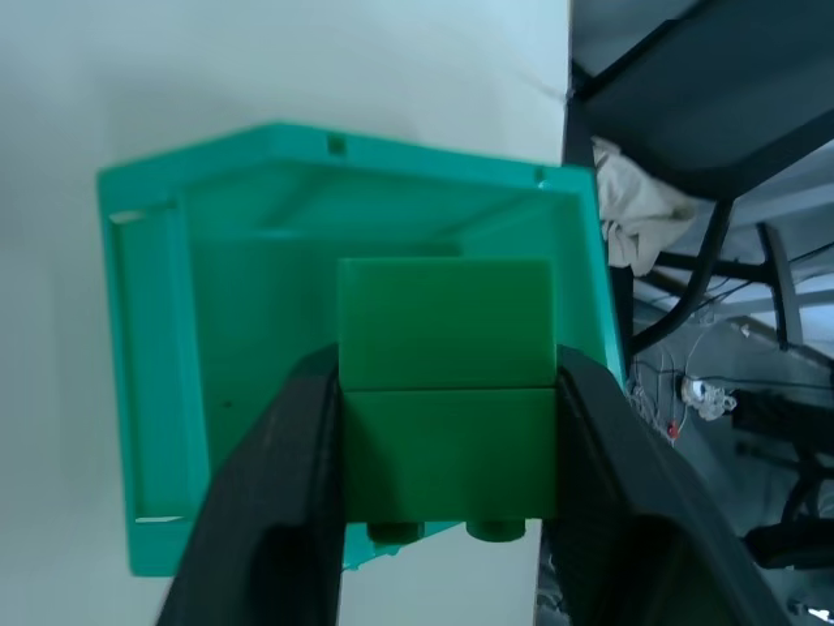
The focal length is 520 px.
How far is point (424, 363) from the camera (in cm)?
7.7
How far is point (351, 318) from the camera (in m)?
0.078
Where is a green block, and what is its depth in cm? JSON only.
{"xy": [450, 322], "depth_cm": 7.8}
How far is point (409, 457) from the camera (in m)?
0.077
